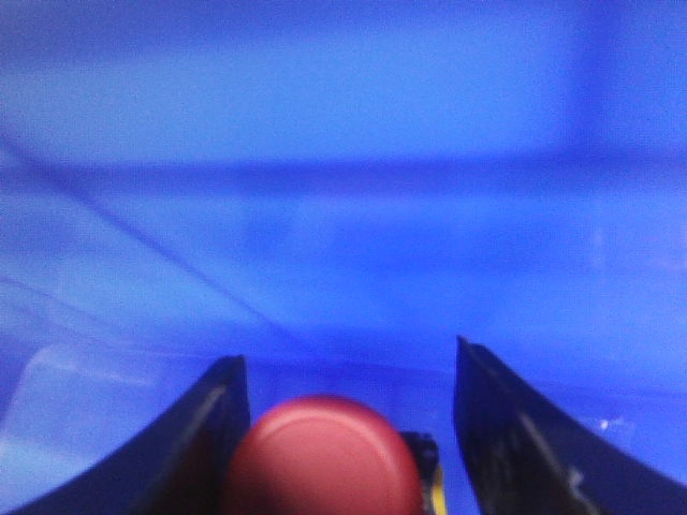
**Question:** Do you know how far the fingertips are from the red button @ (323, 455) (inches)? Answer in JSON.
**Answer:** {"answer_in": 0.8}

